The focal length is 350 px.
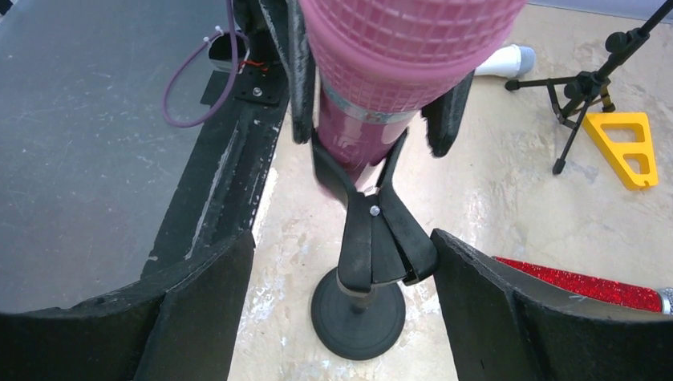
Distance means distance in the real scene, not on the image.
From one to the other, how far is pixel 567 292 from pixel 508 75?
0.56 meters

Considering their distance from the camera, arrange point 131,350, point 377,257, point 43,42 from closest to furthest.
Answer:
point 131,350
point 377,257
point 43,42

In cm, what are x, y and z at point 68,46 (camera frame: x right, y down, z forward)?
(-43.4, -23.2, 57.0)

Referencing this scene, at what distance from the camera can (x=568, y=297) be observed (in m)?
0.08

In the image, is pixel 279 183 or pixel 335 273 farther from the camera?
pixel 279 183

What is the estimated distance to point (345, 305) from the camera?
40.0 cm

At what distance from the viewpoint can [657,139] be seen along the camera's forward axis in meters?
0.52

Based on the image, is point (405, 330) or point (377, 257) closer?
point (377, 257)

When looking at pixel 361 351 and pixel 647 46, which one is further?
pixel 647 46

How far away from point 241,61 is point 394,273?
0.52m

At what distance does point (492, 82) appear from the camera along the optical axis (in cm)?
56.2

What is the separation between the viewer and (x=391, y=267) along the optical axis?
13.0 centimetres

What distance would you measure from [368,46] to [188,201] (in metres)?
0.44

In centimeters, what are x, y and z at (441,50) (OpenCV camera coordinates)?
(2.1, -2.8, 6.8)

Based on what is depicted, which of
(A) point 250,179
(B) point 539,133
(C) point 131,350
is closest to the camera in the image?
(C) point 131,350

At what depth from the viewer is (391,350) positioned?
391 millimetres

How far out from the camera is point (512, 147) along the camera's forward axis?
0.51 m

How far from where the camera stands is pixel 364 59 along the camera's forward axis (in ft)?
0.24

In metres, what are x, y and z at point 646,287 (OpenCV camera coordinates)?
(0.389, 0.122, 0.423)

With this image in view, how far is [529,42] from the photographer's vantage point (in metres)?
0.60

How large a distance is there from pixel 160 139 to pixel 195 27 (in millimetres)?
224

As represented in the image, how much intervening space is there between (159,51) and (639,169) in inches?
29.88

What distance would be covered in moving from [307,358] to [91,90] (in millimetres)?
503
